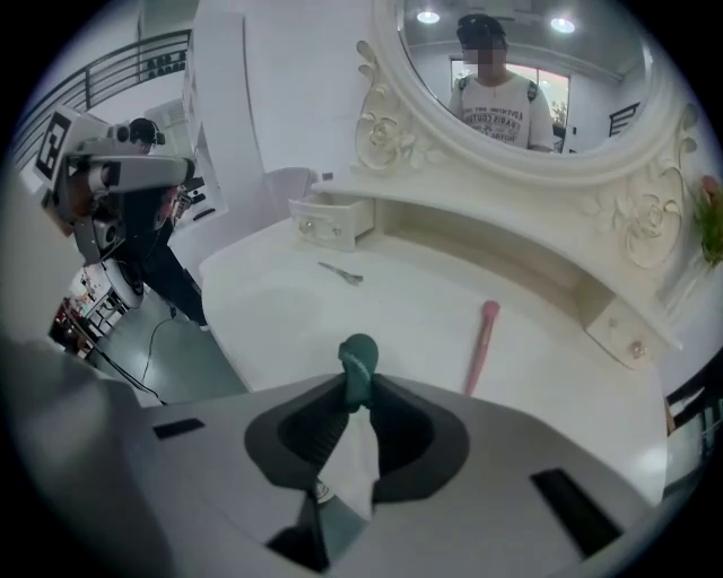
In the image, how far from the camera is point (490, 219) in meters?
0.177

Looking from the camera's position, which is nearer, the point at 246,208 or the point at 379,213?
the point at 379,213

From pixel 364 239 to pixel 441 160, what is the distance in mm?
214

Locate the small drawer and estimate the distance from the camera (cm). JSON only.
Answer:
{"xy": [330, 219], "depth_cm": 25.8}

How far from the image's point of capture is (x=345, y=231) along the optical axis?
0.864ft

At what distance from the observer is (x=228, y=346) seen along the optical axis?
0.526 feet

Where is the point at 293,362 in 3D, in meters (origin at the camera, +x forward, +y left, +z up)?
(0.149, 0.067, -0.071)

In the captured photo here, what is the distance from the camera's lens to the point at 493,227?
10.26 inches

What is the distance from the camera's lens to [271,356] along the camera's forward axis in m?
0.153

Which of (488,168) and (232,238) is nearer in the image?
(488,168)

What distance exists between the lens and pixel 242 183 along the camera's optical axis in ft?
2.274

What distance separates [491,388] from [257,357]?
0.227 meters

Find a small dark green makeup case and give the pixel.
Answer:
[358, 358]

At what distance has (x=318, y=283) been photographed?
9.11 inches

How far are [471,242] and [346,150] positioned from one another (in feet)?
1.356

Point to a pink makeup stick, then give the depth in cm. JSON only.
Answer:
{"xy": [484, 341], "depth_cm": 14.9}

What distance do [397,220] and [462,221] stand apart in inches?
5.31

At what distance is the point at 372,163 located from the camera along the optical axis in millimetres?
344

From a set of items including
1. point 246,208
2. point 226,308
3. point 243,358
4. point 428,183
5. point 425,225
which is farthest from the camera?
point 246,208

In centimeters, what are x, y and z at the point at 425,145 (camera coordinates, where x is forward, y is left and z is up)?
(25.6, -11.7, 27.5)
